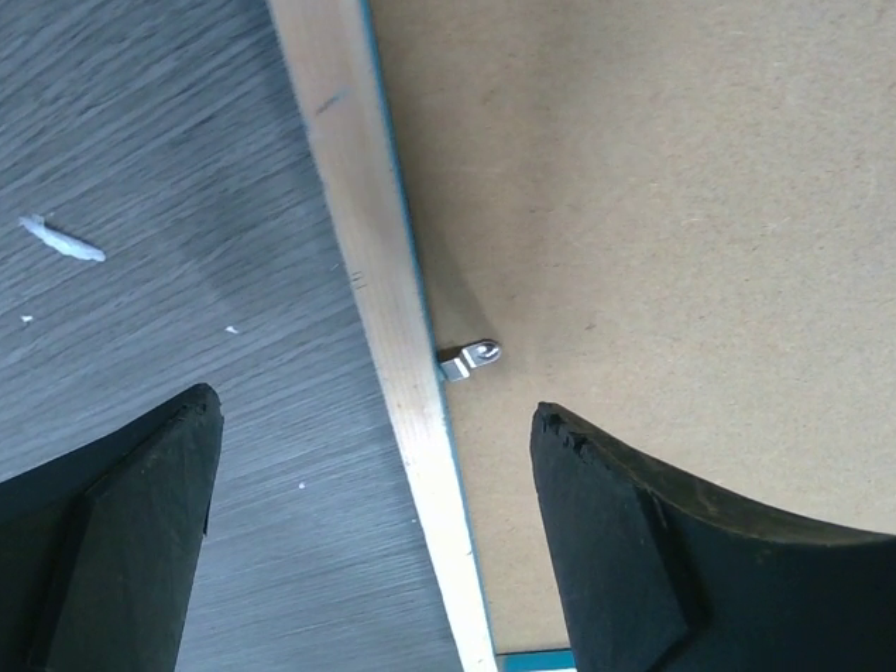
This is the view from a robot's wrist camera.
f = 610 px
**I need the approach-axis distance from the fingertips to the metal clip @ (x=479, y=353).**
Something like 2.3 centimeters.

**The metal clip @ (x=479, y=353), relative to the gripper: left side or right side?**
For the metal clip @ (x=479, y=353), it's right.

